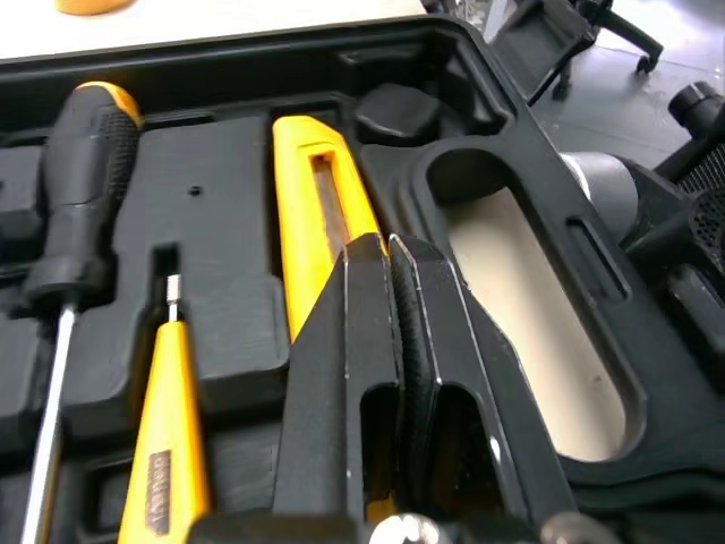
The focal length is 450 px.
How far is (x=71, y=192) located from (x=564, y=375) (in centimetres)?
14.5

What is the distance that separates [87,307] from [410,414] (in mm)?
94

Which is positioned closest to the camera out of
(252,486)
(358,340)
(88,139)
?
(358,340)

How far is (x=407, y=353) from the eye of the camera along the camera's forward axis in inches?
2.53

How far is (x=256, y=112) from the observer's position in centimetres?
16.5

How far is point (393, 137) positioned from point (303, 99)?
0.137ft

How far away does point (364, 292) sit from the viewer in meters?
0.069

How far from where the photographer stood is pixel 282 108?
0.545 feet

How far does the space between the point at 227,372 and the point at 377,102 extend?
0.360 feet

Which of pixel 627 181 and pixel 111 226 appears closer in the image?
pixel 111 226

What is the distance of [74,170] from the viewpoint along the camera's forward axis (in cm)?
12.9

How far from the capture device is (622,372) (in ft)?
0.302

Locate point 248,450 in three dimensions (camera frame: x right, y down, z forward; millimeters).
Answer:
(-25, 40, 99)

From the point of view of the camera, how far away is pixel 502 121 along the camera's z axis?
0.468 ft

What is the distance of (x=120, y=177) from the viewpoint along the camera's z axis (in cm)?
13.4

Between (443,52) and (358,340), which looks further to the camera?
(443,52)

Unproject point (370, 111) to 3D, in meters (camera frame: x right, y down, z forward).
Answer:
(0.003, -0.057, 0.157)

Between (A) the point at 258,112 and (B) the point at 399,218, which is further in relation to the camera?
(A) the point at 258,112

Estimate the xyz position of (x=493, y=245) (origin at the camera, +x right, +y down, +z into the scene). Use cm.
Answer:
(4.0, -0.8, 13.6)

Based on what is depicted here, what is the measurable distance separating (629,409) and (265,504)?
3.07 inches

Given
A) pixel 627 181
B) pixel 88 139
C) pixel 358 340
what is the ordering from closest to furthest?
pixel 358 340 → pixel 88 139 → pixel 627 181

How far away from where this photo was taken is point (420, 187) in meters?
0.121
